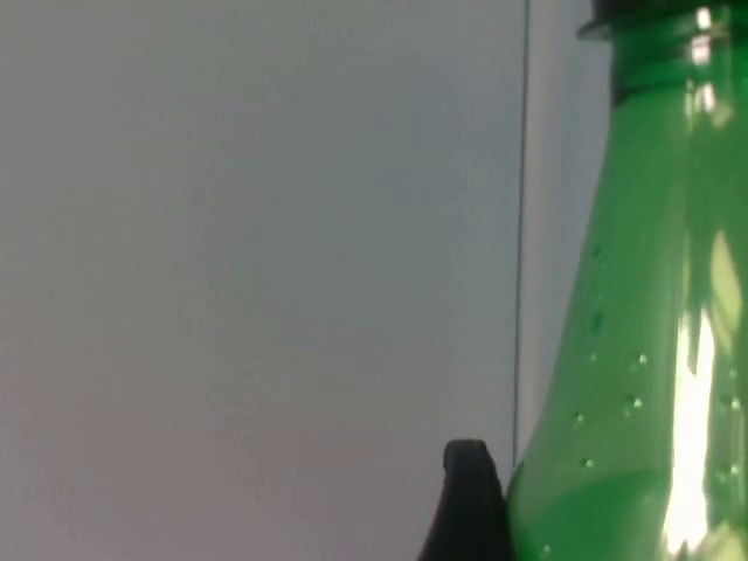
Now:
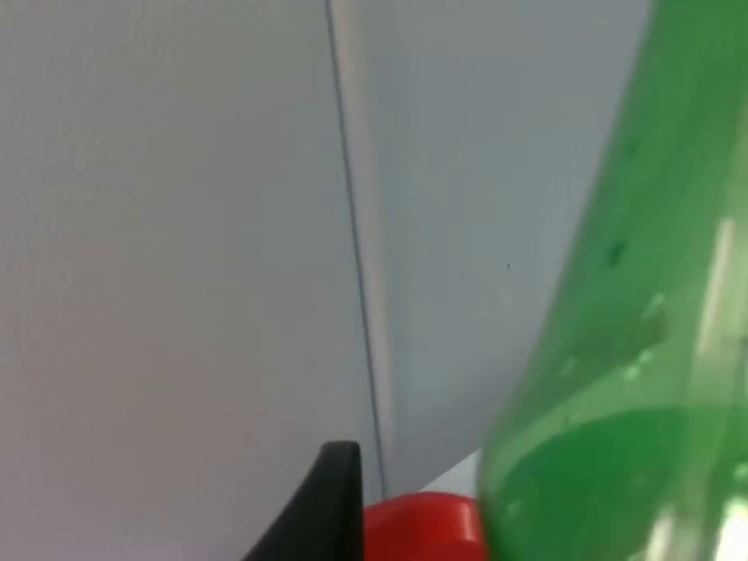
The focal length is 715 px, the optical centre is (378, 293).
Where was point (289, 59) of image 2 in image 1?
[486, 151]
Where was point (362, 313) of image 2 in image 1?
[521, 392]
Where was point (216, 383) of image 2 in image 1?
[380, 446]
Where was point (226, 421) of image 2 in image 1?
[384, 482]
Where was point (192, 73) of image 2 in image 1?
[400, 162]
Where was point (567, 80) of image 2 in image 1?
out of view
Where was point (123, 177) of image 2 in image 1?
[330, 252]
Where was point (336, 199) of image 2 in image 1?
[510, 281]
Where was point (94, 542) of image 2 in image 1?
out of view
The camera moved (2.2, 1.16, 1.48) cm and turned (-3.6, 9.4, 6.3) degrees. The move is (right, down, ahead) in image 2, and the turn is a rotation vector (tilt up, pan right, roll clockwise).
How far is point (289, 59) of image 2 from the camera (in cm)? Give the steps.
Match in image 1: (486, 151)
Lens distortion: small
Corrected for the turn = (486, 151) rotated by (3.6, -9.4, -6.3) degrees = (350, 101)
Parallax in x = 350 − 289 = 61 px
Pixels from centre = 350 − 378 = -28 px
Depth = (focal length × move right − pixels from centre × move ahead) / parallax = (715 × 2.2 − (-28) × 1.48) / 61 = (1573 − (-41.44)) / 61 = 1614.44 / 61 = 26.5 cm
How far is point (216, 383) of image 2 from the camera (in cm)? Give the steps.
Match in image 1: (380, 446)
Lens distortion: small
Corrected for the turn = (380, 446) rotated by (3.6, -9.4, -6.3) degrees = (277, 406)
Parallax in x = 277 − 216 = 61 px
Pixels from centre = 277 − 378 = -101 px
Depth = (focal length × move right − pixels from centre × move ahead) / parallax = (715 × 2.2 − (-101) × 1.48) / 61 = (1573 − (-149.48)) / 61 = 1722.48 / 61 = 28.2 cm
